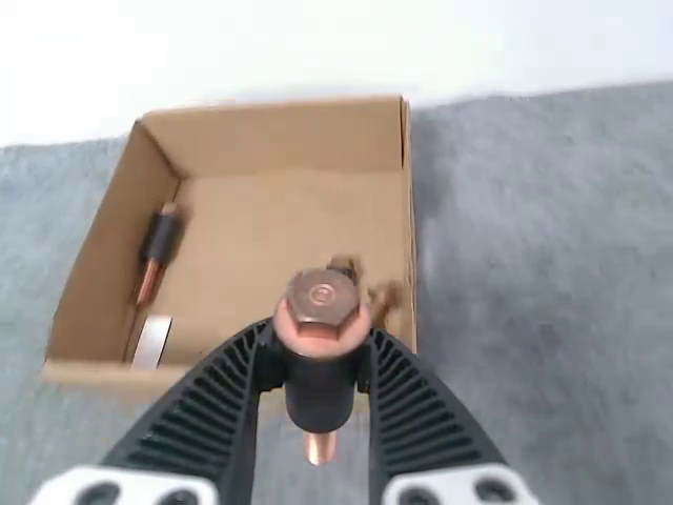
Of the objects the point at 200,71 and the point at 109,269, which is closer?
the point at 109,269

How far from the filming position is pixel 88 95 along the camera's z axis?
396mm

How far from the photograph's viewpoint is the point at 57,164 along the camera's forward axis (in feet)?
1.381

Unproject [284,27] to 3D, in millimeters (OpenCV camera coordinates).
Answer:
(-47, -168, 356)

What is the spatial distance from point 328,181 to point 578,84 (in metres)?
0.227

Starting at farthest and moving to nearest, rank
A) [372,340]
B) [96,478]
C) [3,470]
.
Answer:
[3,470]
[372,340]
[96,478]

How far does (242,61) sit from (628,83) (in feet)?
1.041

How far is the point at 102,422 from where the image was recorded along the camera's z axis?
0.294 m

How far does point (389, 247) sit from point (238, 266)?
0.109 meters

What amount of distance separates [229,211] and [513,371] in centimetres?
23.2

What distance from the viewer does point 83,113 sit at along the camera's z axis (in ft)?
1.347

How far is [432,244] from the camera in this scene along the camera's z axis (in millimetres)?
332

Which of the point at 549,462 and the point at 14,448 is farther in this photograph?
the point at 14,448

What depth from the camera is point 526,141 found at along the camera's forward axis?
0.373 m

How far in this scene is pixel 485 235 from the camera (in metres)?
0.330

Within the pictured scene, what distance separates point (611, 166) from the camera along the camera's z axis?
35.1 centimetres

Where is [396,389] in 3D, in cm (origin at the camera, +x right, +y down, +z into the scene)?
(1.1, 2.9, 10.1)

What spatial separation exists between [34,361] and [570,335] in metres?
0.349

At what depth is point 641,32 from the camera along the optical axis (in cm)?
36.3

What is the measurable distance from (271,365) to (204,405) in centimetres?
2.5

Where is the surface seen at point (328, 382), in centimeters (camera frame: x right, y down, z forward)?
(-0.4, 3.2, 11.6)

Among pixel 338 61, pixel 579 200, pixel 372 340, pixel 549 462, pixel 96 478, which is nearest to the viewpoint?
pixel 96 478

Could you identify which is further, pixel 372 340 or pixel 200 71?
pixel 200 71
